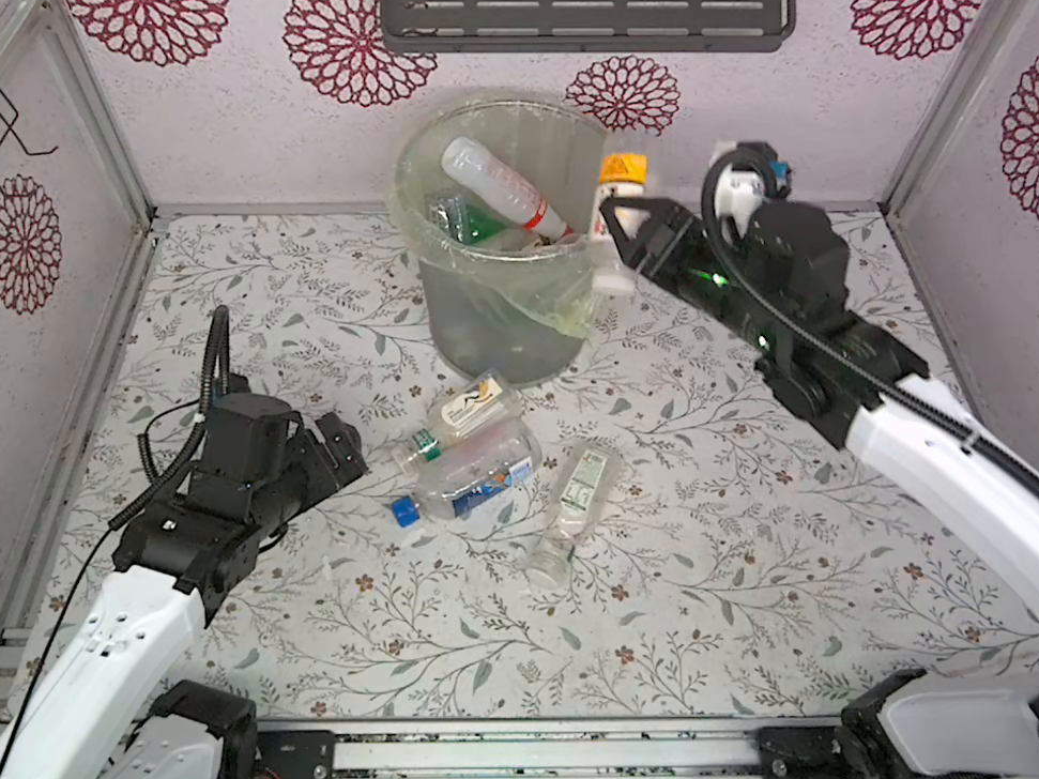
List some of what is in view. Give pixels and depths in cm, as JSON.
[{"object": "grey mesh waste bin", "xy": [490, 338], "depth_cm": 103.3}]
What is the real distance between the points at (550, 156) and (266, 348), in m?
0.459
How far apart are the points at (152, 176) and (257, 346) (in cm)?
35.8
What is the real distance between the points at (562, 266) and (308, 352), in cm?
42.2
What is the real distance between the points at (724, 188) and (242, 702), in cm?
59.9
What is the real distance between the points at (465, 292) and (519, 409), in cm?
19.1
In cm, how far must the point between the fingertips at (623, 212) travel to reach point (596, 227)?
3.8
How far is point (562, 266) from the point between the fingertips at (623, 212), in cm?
9.4
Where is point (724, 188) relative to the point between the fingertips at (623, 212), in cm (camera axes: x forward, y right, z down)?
-8.0, 7.1, -1.2
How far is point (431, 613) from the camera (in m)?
0.855
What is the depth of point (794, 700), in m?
0.798
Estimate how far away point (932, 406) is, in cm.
51.5
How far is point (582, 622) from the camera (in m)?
0.849
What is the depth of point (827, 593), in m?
0.868
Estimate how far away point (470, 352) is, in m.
1.031
